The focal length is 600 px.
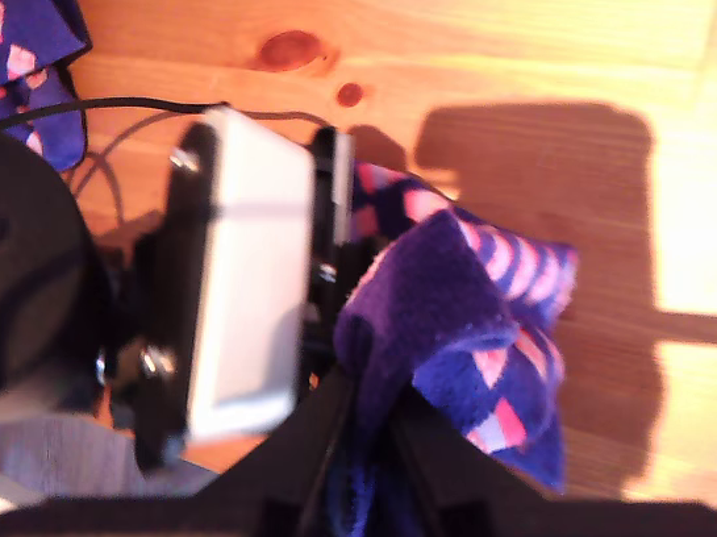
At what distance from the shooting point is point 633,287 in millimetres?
256

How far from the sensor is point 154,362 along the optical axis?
0.13 meters

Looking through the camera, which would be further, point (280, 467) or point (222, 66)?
point (222, 66)

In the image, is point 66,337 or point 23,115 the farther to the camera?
point 23,115

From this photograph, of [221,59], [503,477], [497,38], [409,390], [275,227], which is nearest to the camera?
[503,477]

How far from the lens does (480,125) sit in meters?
0.27

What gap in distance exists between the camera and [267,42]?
1.015ft

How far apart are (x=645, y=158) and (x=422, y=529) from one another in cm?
21.6

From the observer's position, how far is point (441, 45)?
275 millimetres

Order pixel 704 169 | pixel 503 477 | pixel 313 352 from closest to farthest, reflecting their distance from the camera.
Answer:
1. pixel 503 477
2. pixel 313 352
3. pixel 704 169

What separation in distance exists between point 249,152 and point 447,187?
0.16 m

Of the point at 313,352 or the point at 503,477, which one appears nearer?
the point at 503,477

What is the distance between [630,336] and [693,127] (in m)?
0.09

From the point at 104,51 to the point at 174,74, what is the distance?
0.05 m

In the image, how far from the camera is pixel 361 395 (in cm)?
10.8

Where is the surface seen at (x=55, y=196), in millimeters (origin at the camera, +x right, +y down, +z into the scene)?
(-66, -16, 130)

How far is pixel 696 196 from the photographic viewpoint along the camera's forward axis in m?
0.24

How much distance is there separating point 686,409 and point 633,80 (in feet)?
0.46

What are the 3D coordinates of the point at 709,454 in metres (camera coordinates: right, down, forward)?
(0.145, 0.077, 0.252)

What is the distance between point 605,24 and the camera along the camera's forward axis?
24.8 cm

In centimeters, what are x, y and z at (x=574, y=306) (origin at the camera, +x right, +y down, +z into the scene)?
(9.5, 1.7, 26.6)

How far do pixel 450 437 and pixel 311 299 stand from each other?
0.12 m

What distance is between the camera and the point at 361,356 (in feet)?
0.37
